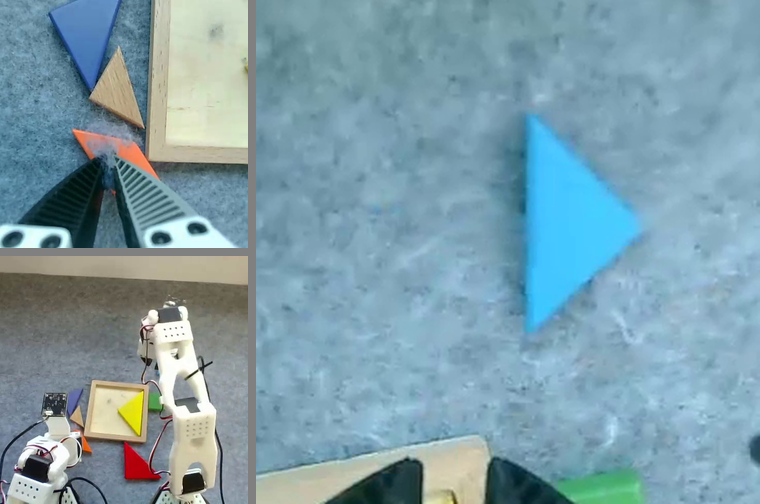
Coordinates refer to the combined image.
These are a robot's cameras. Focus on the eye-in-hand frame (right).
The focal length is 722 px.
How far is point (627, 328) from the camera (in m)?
0.169
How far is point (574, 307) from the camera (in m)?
0.168
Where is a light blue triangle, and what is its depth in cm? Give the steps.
Location: (572, 227)
Endpoints: (526, 223), (639, 223)
Size in pixels = 639 − 526 = 113 px
True size ≈ 2.3 cm
Distance from the camera = focal length × true size ÷ size in pixels = 722 × 2.3 ÷ 113 = 14.7 cm
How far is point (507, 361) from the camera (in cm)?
17.4
